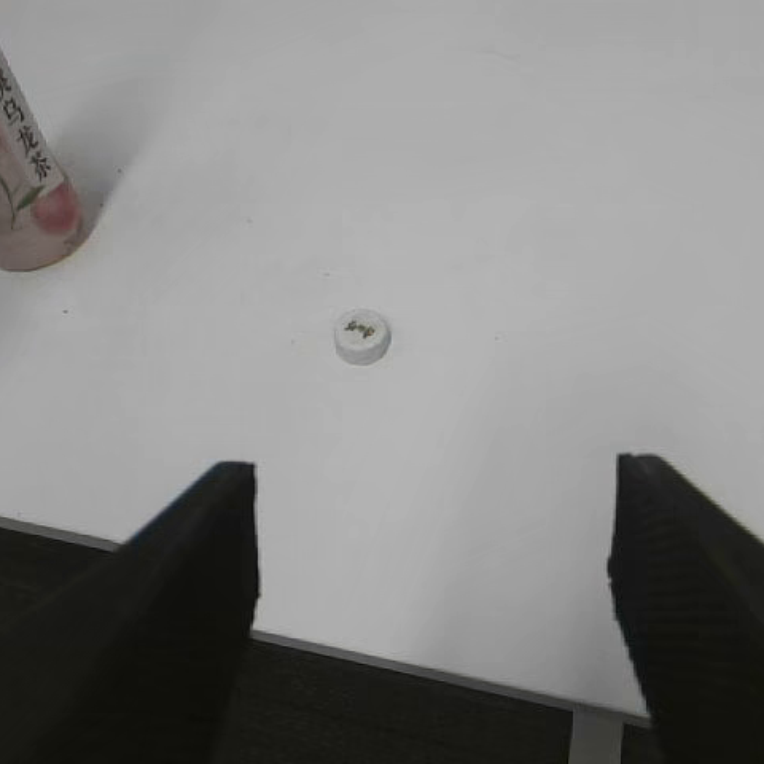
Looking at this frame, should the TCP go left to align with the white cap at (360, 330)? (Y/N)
Y
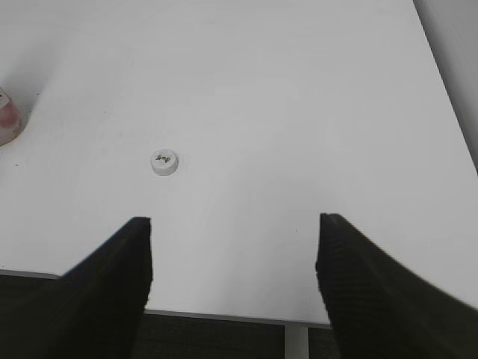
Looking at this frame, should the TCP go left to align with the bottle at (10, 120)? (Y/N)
Y
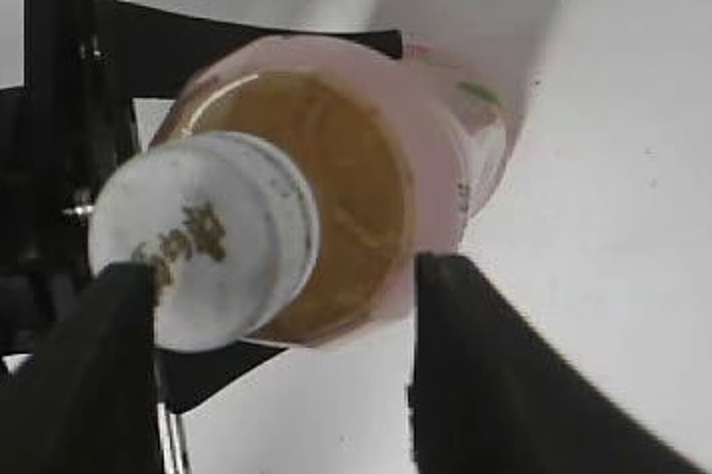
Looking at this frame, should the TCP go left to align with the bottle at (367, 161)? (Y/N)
N
